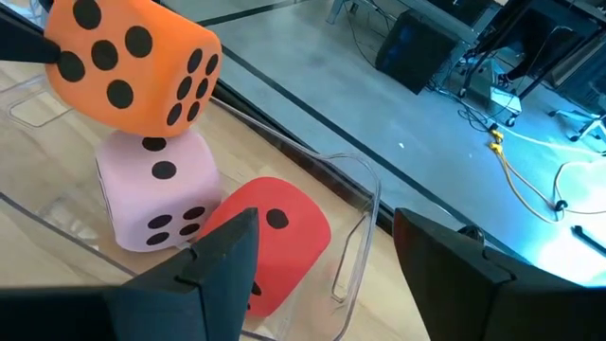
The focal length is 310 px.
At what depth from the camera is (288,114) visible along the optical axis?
175.7 centimetres

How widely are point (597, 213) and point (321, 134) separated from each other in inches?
83.24

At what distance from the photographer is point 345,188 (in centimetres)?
37.6

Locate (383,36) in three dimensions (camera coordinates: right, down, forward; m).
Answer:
(0.766, -1.227, 2.828)

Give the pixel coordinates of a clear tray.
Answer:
(365,205)

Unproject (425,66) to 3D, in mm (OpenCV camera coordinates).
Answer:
(931, -766, 2286)

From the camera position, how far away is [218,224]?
0.216m

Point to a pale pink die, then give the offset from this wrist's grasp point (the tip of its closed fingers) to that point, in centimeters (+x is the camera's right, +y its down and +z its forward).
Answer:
(155, 193), offset (-11.3, -0.1, 10.6)

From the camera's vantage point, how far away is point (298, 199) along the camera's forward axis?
0.805ft

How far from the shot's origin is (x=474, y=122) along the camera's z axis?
2.447m

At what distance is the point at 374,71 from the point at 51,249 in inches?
97.46

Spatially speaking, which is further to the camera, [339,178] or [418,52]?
[418,52]

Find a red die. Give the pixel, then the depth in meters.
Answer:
[283,227], 0.226 meters

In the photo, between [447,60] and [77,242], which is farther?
[447,60]

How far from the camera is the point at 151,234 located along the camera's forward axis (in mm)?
241

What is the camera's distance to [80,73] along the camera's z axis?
16.8 cm

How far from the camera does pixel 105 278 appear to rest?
23.9 centimetres

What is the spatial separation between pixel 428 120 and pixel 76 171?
2267 millimetres

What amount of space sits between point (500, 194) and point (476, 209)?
31.1 centimetres

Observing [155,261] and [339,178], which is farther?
[339,178]
